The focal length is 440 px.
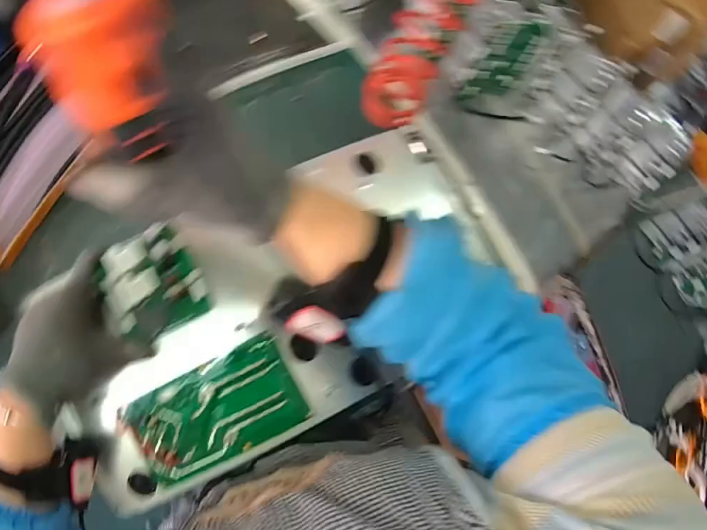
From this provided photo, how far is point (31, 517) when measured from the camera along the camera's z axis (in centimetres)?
21.9

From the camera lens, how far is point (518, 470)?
0.712ft

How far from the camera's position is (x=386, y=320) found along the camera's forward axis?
27.4cm

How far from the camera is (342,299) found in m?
0.285

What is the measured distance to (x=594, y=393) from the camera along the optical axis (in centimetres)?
24.7

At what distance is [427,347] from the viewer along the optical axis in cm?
28.9

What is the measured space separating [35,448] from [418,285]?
1.025ft

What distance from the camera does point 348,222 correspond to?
27.4 cm

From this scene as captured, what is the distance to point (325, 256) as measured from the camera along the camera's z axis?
0.266 m

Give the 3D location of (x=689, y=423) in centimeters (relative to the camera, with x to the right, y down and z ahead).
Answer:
(87.0, 36.0, 79.8)

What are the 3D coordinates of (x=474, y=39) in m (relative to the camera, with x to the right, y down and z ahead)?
(0.203, -0.358, 0.610)

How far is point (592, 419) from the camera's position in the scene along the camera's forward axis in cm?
21.9

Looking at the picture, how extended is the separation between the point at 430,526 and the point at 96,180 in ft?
0.814

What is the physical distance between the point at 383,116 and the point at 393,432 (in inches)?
16.24

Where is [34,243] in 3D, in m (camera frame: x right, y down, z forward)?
(-0.424, -0.038, 0.469)

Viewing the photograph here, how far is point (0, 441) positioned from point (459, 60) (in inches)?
31.03
